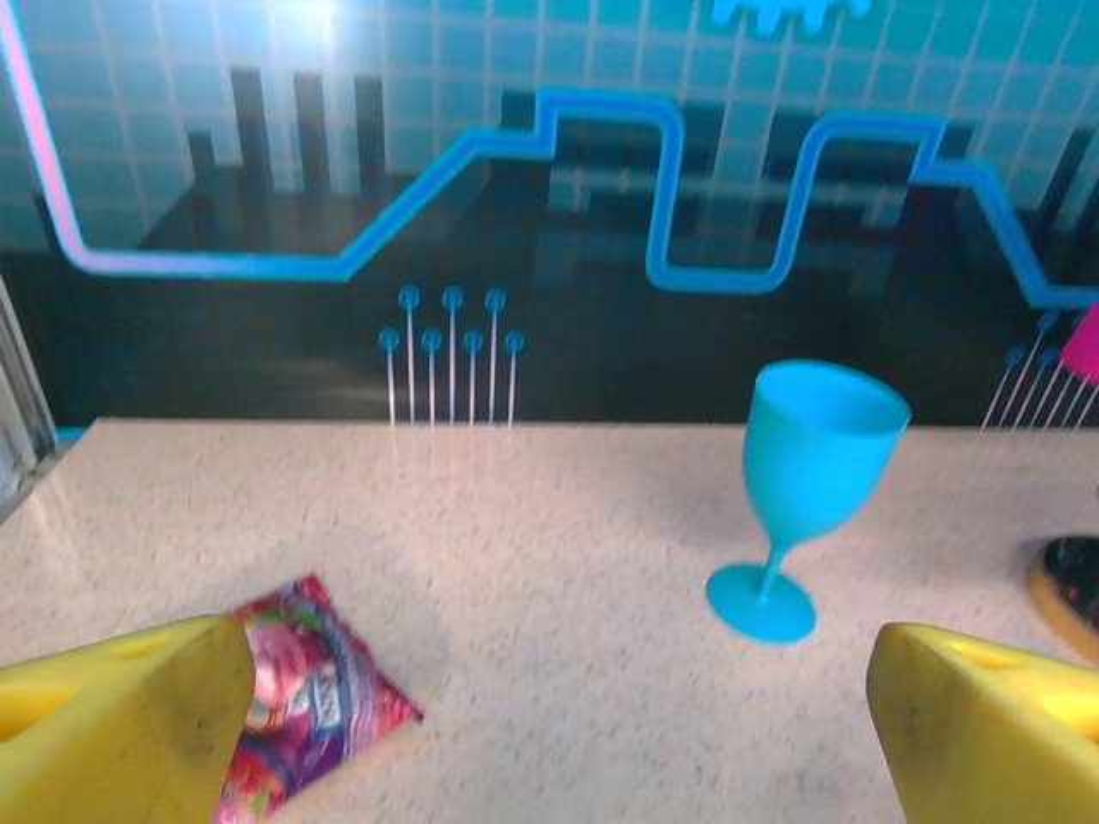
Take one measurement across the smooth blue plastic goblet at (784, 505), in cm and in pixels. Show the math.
Actual span ≈ 18.6 cm
Opposite edges: (729, 626), (847, 368)
Apparent span = √((847 − 729)² + (626 − 368)²) = 284 px
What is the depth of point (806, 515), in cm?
38.2
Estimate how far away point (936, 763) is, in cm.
7.9
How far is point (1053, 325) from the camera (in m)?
0.652
